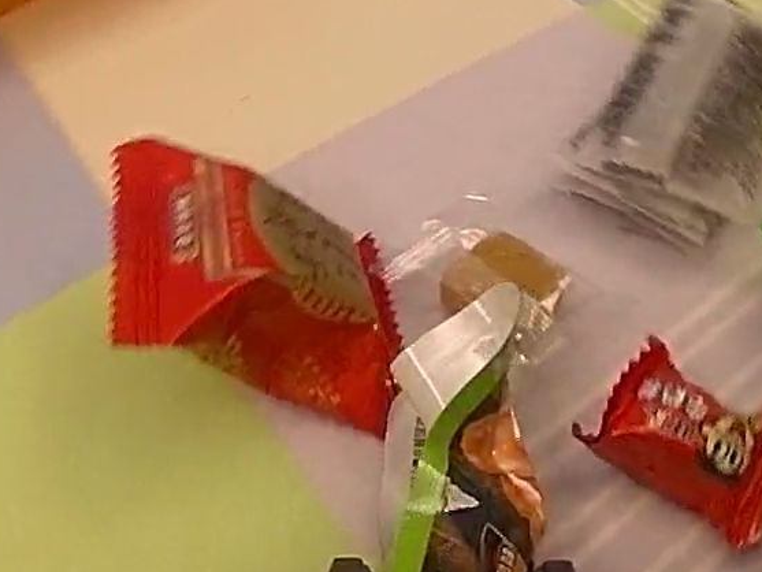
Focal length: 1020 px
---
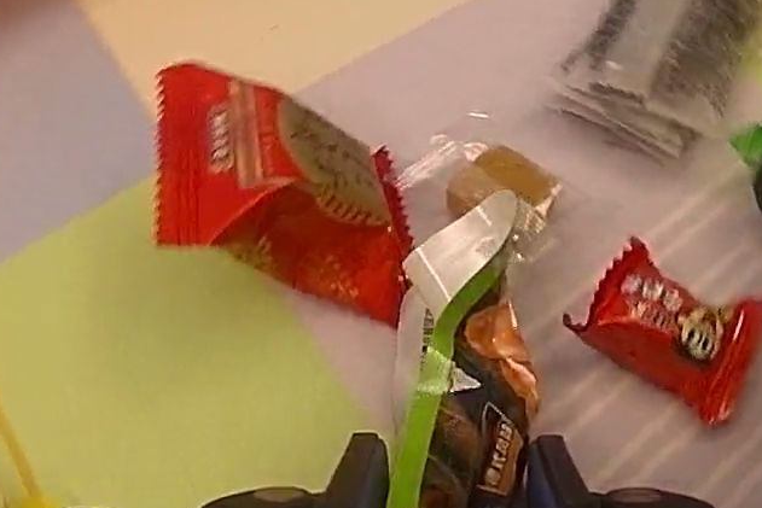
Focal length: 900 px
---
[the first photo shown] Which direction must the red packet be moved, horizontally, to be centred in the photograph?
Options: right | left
right
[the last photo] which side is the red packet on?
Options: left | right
left
